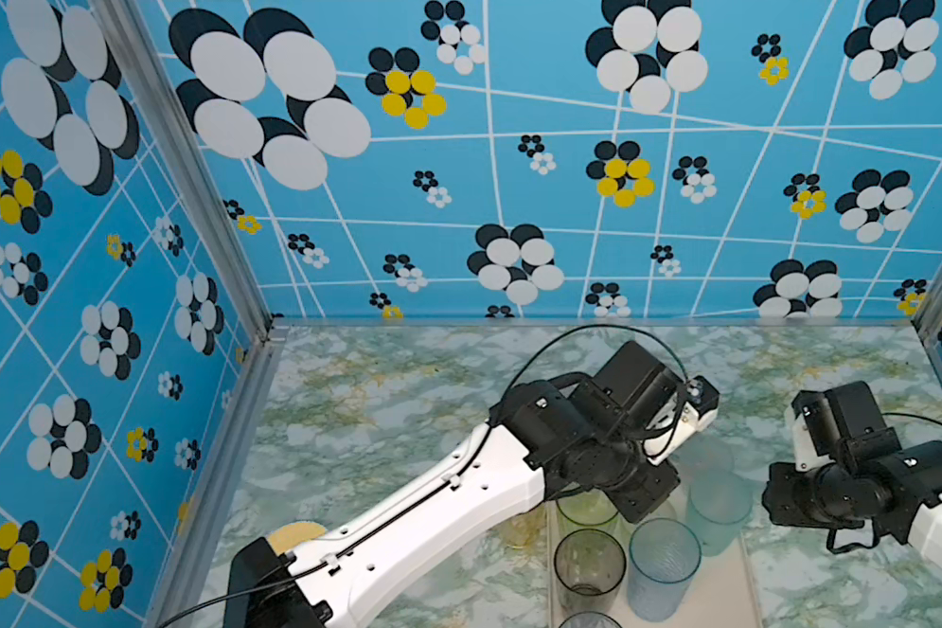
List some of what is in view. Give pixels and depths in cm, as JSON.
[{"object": "clear colourless cup", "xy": [703, 454], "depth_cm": 97.7}]
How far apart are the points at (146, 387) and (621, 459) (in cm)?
69.8
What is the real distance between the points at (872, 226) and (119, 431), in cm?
113.2
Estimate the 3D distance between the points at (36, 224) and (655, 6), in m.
0.755
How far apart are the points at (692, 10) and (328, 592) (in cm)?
80.3
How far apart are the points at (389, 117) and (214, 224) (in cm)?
33.2
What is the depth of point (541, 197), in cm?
108.6
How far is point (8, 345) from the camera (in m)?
0.711
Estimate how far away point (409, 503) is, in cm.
48.2
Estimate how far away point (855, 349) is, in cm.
118.8
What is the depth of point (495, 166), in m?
1.041
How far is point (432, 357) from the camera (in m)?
1.180
